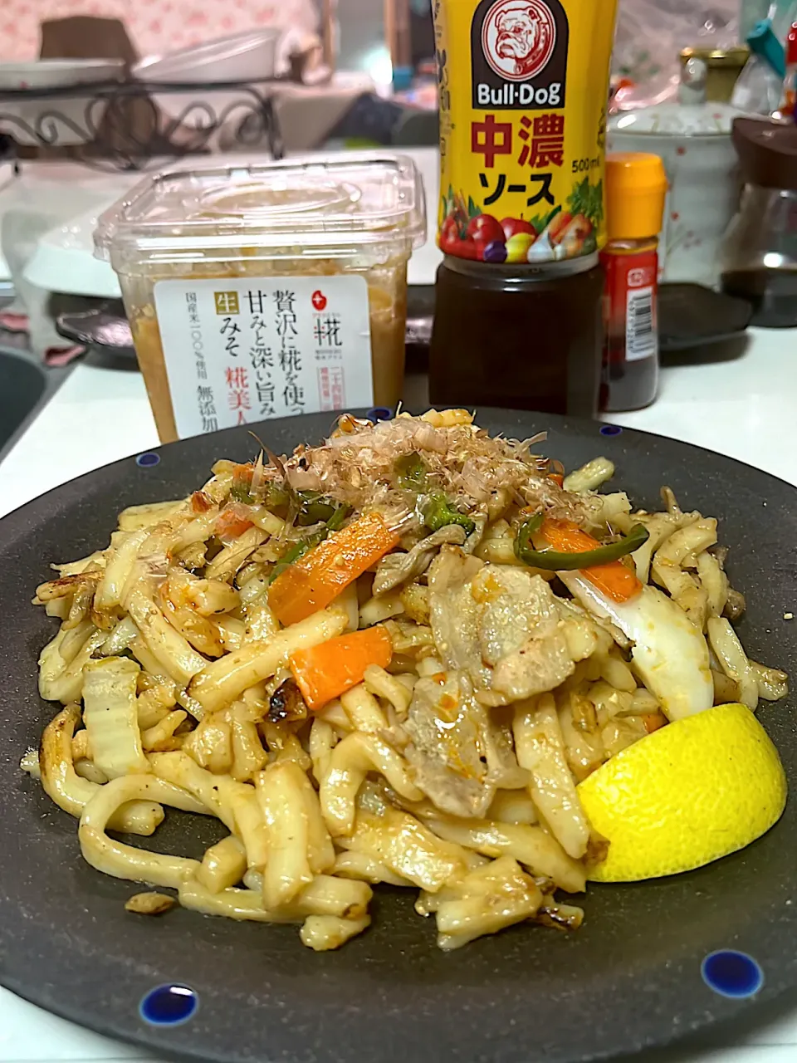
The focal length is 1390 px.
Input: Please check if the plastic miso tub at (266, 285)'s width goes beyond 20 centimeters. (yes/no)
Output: no
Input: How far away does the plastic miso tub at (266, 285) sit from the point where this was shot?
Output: Around 54.8 centimeters.
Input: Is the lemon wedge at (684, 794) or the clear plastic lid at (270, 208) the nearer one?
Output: The lemon wedge sits closer.
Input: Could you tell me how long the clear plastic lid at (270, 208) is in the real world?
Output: That's around 13.2 centimeters.
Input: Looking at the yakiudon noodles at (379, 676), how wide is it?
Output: Somewhere near 21.9 centimeters.
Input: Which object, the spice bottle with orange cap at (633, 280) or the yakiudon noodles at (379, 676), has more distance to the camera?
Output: The farther one is the spice bottle with orange cap.
